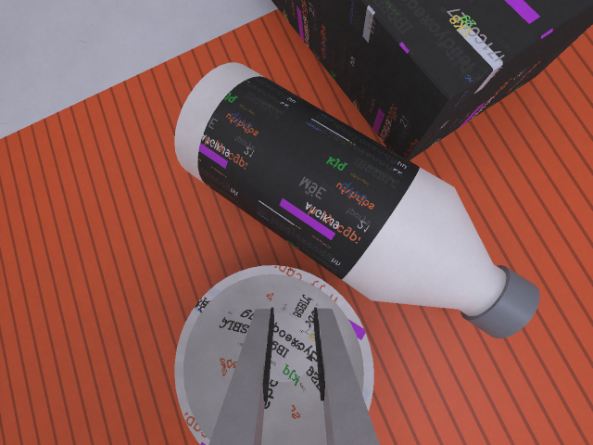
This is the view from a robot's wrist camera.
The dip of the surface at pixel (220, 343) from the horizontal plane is 55 degrees.
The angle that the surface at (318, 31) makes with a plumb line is 0 degrees.
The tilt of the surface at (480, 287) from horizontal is 31 degrees.
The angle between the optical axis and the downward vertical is 11 degrees.
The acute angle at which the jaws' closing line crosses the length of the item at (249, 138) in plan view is 35 degrees.
